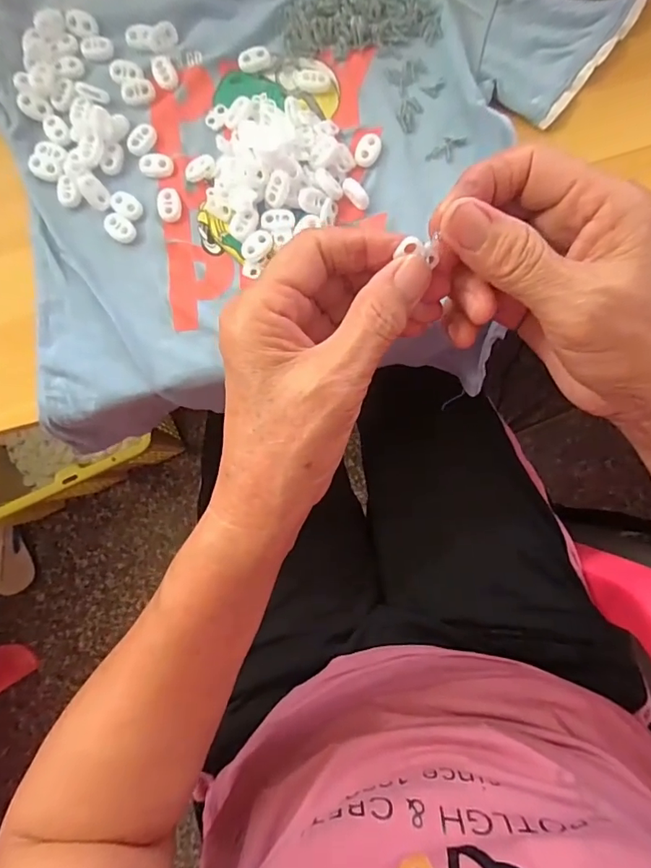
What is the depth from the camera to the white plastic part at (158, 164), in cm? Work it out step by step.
Opposite edges: (138, 165), (174, 165)
True span across the view ≈ 2.4 cm
Span in the image = 174 - 138 = 36 px
Focal length ≈ 490 px
Distance = focal length · true span / span in the image = 490 · 2.4 / 36 = 32.7 cm
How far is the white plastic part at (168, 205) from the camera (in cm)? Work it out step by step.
Opposite edges: (169, 187), (169, 223)
True span across the view ≈ 2.4 cm
Span in the image = 223 - 187 = 36 px
Distance = focal length · true span / span in the image = 490 · 2.4 / 36 = 32.7 cm
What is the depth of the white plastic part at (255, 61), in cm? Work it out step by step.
Opposite edges: (237, 59), (272, 59)
True span across the view ≈ 2.4 cm
Span in the image = 272 - 237 = 35 px
Distance = focal length · true span / span in the image = 490 · 2.4 / 35 = 33.6 cm
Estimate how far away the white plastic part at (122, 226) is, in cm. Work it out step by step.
Opposite edges: (105, 217), (135, 240)
True span across the view ≈ 2.5 cm
Span in the image = √((135 - 105)² + (240 - 217)²) = 38 px
Distance = focal length · true span / span in the image = 490 · 2.5 / 38 = 32.2 cm
